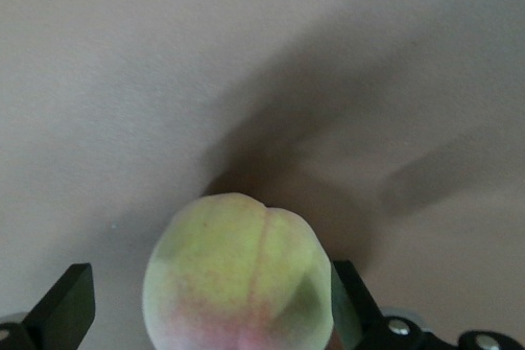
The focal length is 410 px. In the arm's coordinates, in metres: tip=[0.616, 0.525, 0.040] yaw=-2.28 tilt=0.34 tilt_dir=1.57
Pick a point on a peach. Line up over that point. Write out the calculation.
Peach: at (238, 282)
Where the gripper would land: (212, 268)
Error right in the image ≈ 0.016 m
Error up in the image ≈ 0.012 m, after correcting for the viewing angle (in raw pixels, the point is below the landing spot)
Image right, in the arm's axes = (cos(yaw), sin(yaw)) = (cos(-2.28), sin(-2.28)) = (-0.651, -0.759)
Image up, in the arm's axes = (-sin(yaw), cos(yaw)) = (0.759, -0.651)
Move = error right × image right + error up × image up = 0.016 × (-0.651, -0.759) + 0.012 × (0.759, -0.651) = (-0.001, -0.020) m
New position = tip + move = (0.616, 0.525) + (-0.001, -0.020) = (0.615, 0.505) m
Distance to move = √((-0.001)² + (-0.020)²) = 0.02002 m
Lined up before the move (within 0.02 m)? 0.02002 ≥ 0.02, so no
